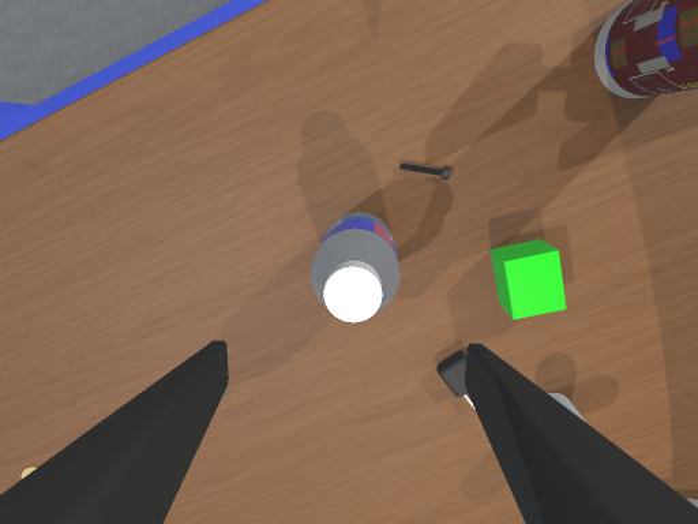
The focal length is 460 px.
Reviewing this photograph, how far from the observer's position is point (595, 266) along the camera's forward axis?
0.339m

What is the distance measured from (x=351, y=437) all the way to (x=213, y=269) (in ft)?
0.591

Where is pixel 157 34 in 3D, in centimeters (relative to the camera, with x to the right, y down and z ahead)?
(-46.3, -54.9, 110.5)

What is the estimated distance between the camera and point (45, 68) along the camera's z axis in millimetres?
1021

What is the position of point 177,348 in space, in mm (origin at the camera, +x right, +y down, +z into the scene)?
(-139, 70, 372)

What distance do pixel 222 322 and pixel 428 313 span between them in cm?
16.3

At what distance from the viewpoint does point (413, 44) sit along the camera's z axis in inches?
12.08

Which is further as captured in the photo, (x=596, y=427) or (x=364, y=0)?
(x=596, y=427)

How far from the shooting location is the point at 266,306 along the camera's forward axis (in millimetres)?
359

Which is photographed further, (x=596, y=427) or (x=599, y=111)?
(x=596, y=427)

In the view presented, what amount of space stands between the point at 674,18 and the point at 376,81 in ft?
0.546

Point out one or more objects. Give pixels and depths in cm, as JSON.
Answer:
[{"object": "bolt", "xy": [428, 171], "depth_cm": 32.2}, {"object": "bottle", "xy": [356, 268], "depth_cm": 23.0}, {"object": "plug", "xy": [454, 374], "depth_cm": 34.7}, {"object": "block", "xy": [529, 279], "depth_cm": 30.6}]

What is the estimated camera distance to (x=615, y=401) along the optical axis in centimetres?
36.5

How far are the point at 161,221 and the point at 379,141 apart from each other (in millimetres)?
174

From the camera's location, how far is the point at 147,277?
0.358m

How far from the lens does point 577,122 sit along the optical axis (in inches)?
12.36

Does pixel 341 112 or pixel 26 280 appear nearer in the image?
pixel 341 112

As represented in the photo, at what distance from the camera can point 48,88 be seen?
3.684 feet
